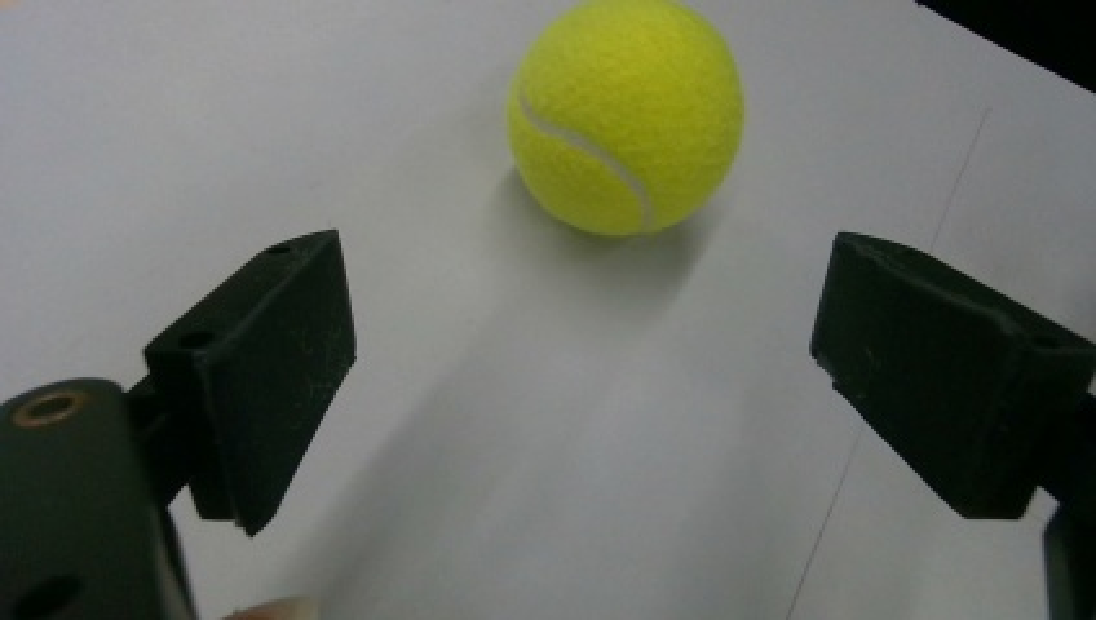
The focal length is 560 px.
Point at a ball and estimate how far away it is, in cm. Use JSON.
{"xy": [626, 117], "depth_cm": 13.5}
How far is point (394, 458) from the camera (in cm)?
13.7
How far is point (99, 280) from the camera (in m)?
0.146
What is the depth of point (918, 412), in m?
0.078
